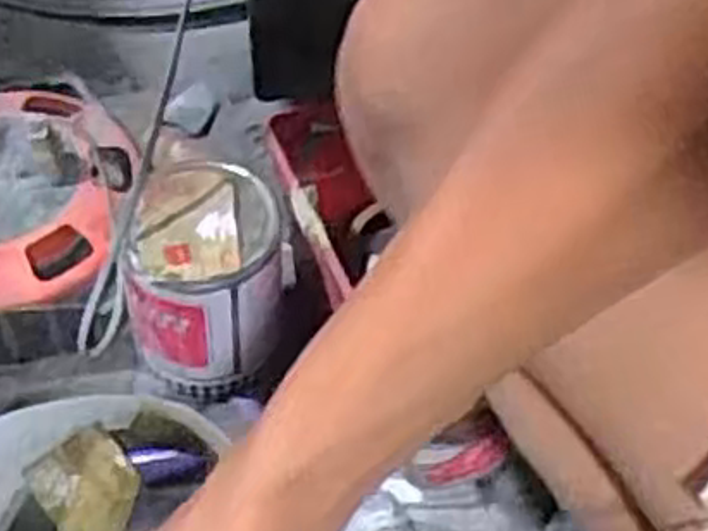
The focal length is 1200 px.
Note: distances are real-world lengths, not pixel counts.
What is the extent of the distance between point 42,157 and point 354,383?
1.490ft

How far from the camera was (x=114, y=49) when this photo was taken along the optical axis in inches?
38.91

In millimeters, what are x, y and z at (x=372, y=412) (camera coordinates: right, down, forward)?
(6, 46, 378)

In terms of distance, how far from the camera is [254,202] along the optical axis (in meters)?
0.742

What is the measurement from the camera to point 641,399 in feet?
1.391

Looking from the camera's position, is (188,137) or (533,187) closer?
(533,187)

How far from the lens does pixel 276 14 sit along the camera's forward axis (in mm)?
754

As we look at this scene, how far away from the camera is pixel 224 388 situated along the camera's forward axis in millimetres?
790

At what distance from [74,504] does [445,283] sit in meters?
0.408

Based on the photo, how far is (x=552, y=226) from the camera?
1.180ft

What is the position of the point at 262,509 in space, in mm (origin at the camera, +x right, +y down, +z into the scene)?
(-29, 77, 377)

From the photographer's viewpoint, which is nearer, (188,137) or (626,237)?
(626,237)

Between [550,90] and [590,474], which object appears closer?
[550,90]

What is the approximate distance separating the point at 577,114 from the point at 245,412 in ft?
1.602

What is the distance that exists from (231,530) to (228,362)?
391mm

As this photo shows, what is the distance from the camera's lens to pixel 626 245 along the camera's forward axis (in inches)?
14.40

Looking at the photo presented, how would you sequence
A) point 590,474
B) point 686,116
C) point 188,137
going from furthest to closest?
point 188,137 → point 590,474 → point 686,116

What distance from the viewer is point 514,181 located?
35.7cm

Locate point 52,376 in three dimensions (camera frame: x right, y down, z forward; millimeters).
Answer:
(-204, 76, 797)

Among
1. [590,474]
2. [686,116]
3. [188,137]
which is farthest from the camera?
[188,137]

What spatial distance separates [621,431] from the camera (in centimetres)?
43.9

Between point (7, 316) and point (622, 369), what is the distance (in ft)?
1.479

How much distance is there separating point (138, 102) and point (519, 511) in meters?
0.445
